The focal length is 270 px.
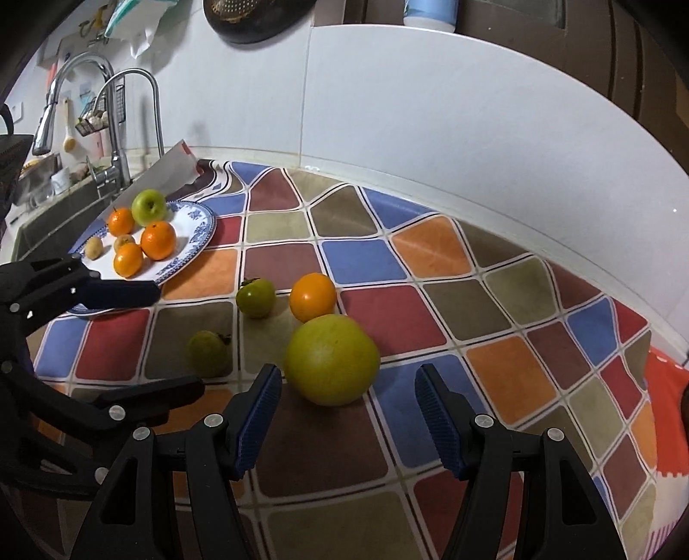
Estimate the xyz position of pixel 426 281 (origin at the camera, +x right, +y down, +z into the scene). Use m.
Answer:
(0.073, -0.014, 0.240)

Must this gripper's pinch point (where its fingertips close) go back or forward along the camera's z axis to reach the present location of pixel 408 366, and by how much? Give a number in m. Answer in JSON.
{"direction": "forward", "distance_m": 0.042}

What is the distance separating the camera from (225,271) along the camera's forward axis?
221 mm

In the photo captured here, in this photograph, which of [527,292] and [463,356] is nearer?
[463,356]

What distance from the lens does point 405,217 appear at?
268 mm

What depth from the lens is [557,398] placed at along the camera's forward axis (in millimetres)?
153

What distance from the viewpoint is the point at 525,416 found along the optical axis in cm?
14.3

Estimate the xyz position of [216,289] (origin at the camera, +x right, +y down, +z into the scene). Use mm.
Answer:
(-110, -6, 203)

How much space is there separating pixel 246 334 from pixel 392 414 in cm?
11.1

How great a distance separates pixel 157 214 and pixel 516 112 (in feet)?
1.38

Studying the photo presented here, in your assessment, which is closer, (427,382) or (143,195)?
(427,382)

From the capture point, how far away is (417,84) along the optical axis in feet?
0.67

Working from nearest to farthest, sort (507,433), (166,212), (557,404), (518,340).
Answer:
(507,433)
(557,404)
(518,340)
(166,212)

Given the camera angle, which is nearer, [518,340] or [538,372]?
[538,372]

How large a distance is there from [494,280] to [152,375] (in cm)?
30.8

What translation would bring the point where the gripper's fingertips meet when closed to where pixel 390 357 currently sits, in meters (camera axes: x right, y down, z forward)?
(0.028, 0.005, 0.046)

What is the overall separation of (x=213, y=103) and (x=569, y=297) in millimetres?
572

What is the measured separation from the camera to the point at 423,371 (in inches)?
4.28

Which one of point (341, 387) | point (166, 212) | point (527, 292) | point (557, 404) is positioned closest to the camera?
point (341, 387)

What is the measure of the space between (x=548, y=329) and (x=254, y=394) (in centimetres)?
26.3

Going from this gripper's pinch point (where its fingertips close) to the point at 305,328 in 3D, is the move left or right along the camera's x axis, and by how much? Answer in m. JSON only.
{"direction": "left", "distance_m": 0.023}

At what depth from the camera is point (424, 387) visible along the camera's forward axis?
104mm

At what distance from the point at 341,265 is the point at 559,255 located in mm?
245

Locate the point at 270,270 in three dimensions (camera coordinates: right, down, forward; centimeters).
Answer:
(-6.9, -2.3, 22.8)

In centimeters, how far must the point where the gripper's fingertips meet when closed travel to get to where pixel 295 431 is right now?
4.9

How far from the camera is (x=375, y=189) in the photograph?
0.28 m

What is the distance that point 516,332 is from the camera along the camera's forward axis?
0.20 metres
